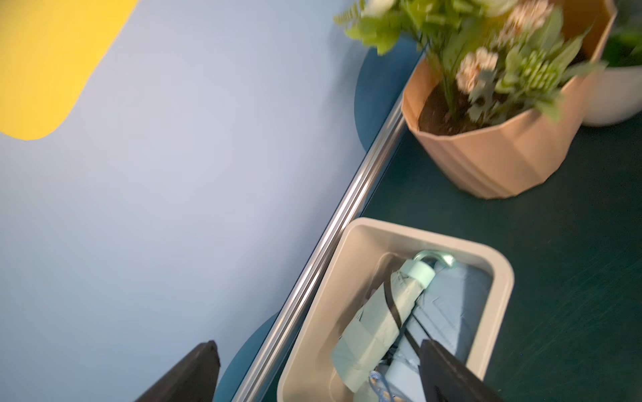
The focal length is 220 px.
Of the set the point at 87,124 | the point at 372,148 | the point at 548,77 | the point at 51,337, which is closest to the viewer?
the point at 548,77

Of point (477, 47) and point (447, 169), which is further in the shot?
point (447, 169)

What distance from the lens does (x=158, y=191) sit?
0.292 meters

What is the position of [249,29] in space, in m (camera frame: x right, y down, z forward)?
(-0.088, -0.226, 0.293)

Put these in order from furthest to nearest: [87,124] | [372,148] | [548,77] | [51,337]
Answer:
[372,148] > [51,337] > [87,124] > [548,77]

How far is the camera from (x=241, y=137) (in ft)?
1.073

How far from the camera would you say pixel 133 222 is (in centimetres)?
28.8

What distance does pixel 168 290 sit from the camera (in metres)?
0.336

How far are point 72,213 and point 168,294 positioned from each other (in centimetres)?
15.2

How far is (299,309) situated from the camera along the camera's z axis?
449 mm

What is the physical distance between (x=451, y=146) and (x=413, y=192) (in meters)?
0.207

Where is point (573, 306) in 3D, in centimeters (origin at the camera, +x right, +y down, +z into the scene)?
(31.0, 10.2, 27.0)

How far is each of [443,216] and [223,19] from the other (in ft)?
1.424

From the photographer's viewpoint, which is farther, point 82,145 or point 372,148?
point 372,148

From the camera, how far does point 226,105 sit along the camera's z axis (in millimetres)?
304

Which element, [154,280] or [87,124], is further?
[154,280]

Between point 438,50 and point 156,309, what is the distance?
50.1cm

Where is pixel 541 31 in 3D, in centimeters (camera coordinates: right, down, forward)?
(22.3, -17.1, 22.4)

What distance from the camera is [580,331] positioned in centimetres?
25.9

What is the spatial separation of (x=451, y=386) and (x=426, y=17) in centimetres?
29.2

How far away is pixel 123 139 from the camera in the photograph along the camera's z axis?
258mm

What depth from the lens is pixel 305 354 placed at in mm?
328

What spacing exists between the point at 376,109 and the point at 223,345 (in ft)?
1.703
